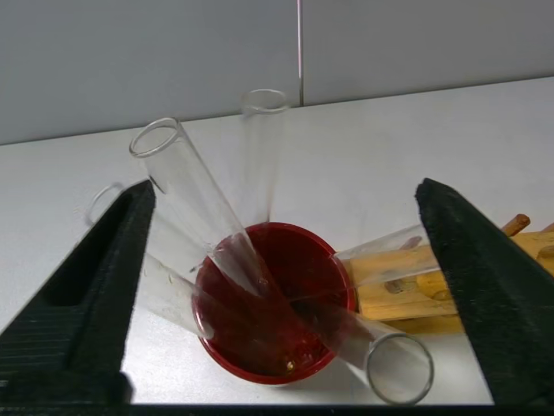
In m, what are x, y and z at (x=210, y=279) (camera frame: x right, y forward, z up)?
(-0.038, 0.208, -0.040)

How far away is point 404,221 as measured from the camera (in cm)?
30.1

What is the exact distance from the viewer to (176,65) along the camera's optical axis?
30.7 centimetres

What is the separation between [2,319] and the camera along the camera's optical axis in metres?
0.285

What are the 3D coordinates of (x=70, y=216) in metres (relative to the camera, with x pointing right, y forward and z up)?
(-0.188, 0.325, -0.008)

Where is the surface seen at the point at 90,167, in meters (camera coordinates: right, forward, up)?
(-0.181, 0.349, 0.040)

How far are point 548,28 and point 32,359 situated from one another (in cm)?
40.6

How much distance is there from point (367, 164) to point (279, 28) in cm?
13.3

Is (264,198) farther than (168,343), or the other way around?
(264,198)

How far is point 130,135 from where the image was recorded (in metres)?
0.364

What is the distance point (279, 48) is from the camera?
0.994 ft

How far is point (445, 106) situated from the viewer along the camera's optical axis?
1.151ft

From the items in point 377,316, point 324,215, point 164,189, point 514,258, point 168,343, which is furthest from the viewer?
point 164,189

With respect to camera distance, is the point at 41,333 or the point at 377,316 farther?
the point at 377,316

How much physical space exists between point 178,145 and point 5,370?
0.306 m

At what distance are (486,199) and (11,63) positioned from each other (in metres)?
0.400

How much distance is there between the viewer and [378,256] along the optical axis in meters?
0.197

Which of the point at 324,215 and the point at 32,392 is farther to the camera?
the point at 324,215

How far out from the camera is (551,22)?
31.1 cm

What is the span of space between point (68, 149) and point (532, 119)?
436 mm

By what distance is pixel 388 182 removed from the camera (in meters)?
0.318

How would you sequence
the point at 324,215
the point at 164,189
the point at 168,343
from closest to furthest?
the point at 168,343
the point at 324,215
the point at 164,189

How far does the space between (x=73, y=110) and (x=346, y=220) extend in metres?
0.271
